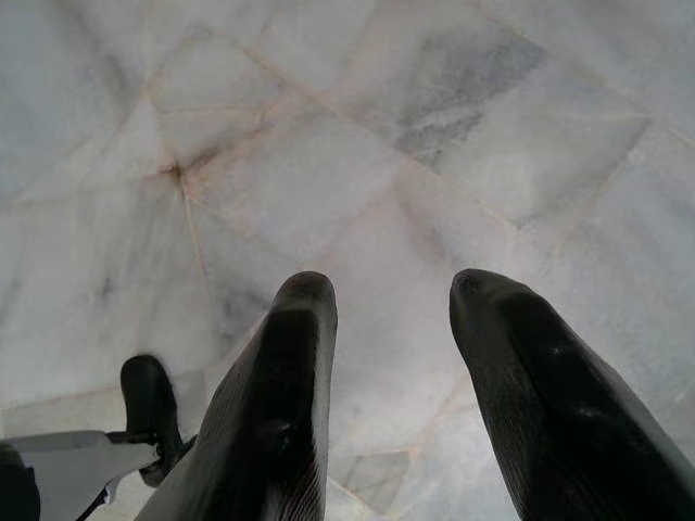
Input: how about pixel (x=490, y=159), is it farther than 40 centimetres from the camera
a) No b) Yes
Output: b
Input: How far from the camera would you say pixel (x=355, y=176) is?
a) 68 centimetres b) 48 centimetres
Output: a
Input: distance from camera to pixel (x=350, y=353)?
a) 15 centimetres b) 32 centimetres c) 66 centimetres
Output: c
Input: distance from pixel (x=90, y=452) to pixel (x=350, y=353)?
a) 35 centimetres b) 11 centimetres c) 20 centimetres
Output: a
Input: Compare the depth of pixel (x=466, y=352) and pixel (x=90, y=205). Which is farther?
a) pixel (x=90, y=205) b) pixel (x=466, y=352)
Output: a
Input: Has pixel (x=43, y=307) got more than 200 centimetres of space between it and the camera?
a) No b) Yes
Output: a
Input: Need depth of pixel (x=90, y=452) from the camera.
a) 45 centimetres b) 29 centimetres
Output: a
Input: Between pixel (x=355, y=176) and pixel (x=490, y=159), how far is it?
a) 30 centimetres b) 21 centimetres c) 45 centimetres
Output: b
